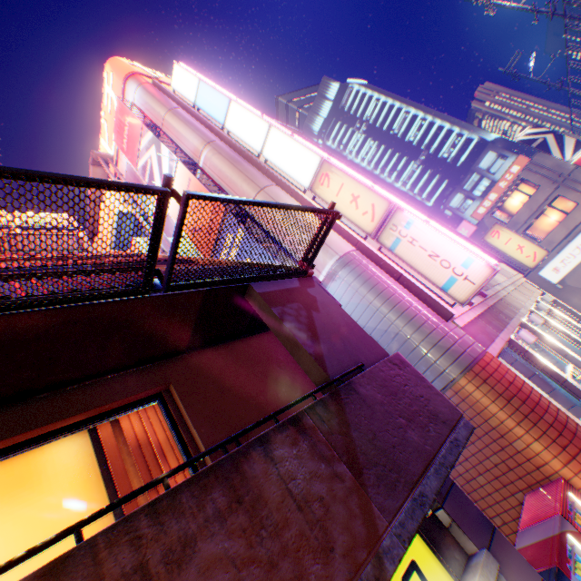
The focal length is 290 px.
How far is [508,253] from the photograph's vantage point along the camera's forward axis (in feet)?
59.4

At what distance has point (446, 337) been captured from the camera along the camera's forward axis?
24.3 ft

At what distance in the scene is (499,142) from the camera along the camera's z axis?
47.9 metres

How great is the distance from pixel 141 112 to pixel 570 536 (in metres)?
23.8

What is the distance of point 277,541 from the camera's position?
5.98 feet

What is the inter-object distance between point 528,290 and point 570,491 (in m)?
13.8

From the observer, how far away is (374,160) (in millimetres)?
63188

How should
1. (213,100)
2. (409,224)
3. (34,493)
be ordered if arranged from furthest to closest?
1. (213,100)
2. (409,224)
3. (34,493)

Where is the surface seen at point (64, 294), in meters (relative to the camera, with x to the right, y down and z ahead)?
(-1.97, 0.04, 2.52)

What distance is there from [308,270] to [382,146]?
67.1 m

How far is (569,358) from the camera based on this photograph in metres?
10.4

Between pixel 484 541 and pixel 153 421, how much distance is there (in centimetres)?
422

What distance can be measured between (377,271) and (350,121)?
6947 centimetres

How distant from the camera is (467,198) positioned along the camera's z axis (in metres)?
51.9

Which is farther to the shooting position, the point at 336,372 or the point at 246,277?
the point at 246,277

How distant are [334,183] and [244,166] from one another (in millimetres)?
4082

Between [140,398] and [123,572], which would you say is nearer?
[123,572]

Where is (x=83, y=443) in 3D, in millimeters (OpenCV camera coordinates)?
(-2466, 1818, 3453)

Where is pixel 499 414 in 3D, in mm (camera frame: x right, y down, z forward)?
(4665, 2763, 6477)

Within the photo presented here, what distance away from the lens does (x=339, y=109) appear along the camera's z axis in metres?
67.7

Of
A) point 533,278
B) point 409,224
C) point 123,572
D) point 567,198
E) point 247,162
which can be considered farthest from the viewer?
point 533,278

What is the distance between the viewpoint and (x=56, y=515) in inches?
115

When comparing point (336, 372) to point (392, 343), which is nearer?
point (336, 372)
